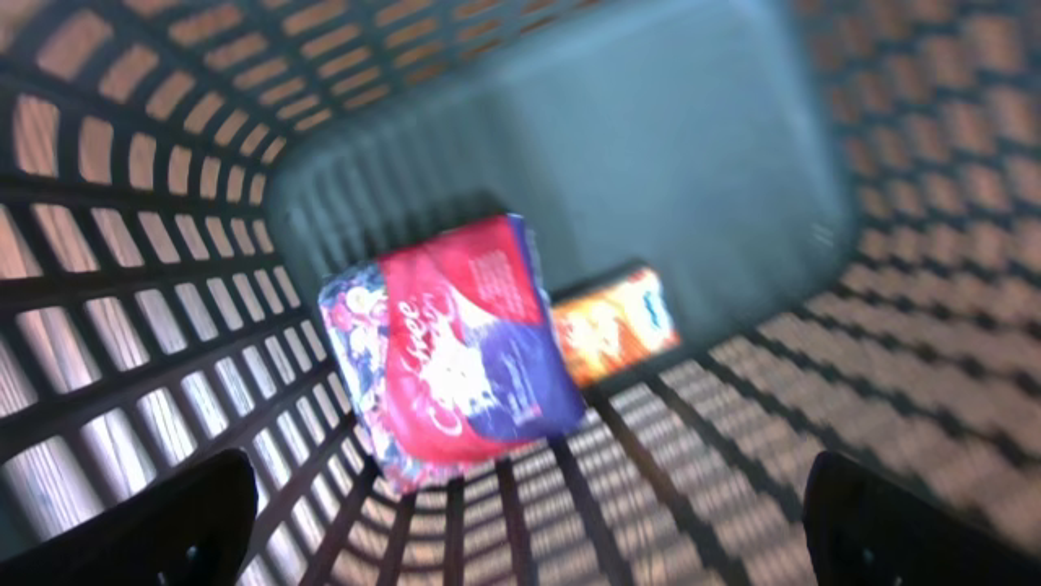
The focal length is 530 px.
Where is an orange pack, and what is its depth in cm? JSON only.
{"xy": [615, 326], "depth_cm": 33.2}
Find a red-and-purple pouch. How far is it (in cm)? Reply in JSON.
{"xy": [448, 358], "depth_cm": 28.6}
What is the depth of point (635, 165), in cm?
35.0
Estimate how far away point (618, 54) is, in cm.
34.3
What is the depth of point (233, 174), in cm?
28.1
